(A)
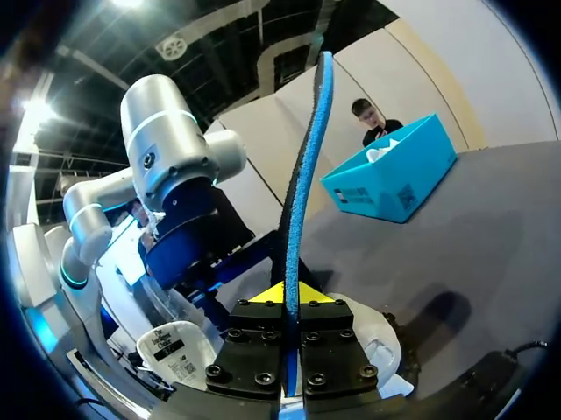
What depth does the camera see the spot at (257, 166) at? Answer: 1.6 m
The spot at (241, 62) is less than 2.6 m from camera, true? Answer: no
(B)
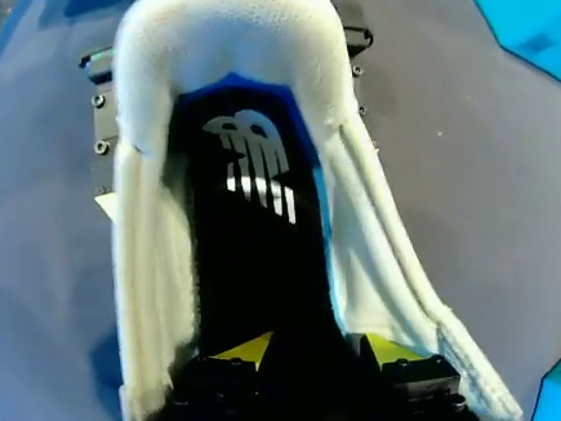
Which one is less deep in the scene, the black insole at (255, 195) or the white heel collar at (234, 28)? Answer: the white heel collar
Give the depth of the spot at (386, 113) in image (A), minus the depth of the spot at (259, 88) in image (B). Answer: 1.5 m
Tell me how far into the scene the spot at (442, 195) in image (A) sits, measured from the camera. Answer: 0.3 m
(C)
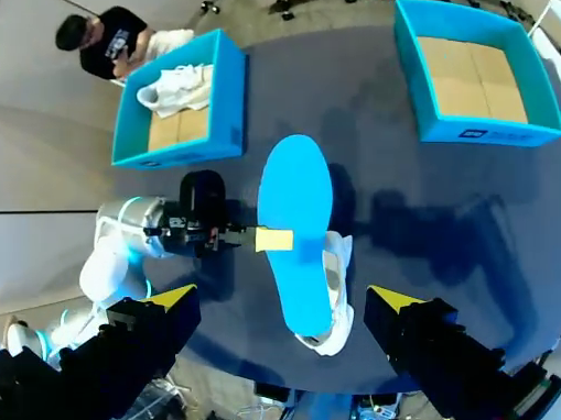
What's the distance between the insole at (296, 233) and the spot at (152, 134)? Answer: 0.7 m
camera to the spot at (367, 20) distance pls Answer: 1.1 m
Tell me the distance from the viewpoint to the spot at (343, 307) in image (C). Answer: 0.4 m
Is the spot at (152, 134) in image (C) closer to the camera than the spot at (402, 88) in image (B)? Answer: no
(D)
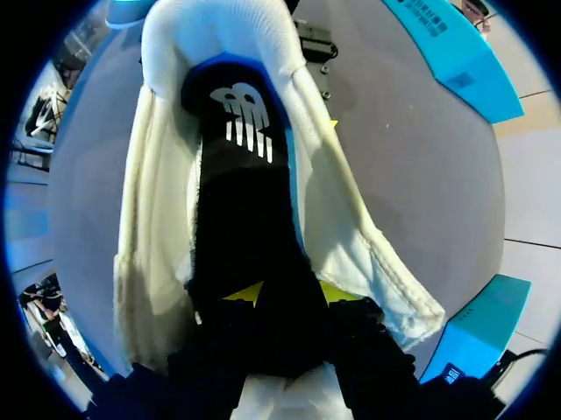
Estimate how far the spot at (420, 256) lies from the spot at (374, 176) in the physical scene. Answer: 0.1 m
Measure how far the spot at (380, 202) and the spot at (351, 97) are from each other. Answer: 0.1 m
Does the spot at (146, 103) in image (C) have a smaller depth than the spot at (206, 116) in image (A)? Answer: yes
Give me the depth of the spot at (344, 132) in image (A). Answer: 1.7 m
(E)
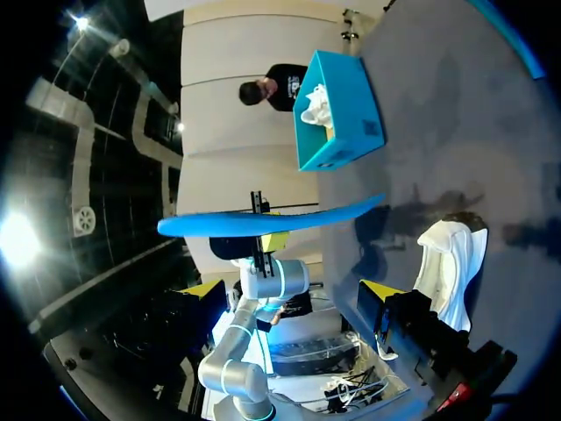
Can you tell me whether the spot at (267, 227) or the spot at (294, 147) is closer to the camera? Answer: the spot at (267, 227)
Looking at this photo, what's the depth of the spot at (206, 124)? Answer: 1.6 m
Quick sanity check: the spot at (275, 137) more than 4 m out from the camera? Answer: no
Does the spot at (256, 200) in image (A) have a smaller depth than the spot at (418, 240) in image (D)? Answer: no
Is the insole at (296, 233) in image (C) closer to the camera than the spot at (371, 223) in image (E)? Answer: yes
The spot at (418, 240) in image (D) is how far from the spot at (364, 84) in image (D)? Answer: 0.2 m
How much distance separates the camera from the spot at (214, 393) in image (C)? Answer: 1.6 m
